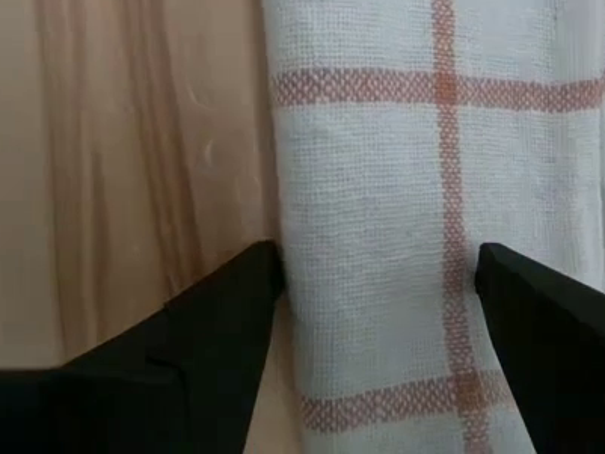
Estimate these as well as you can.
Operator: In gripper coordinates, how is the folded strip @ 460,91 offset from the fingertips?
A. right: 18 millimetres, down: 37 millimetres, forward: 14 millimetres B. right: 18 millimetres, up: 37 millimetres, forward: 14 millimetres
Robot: B. right: 18 millimetres, up: 37 millimetres, forward: 14 millimetres
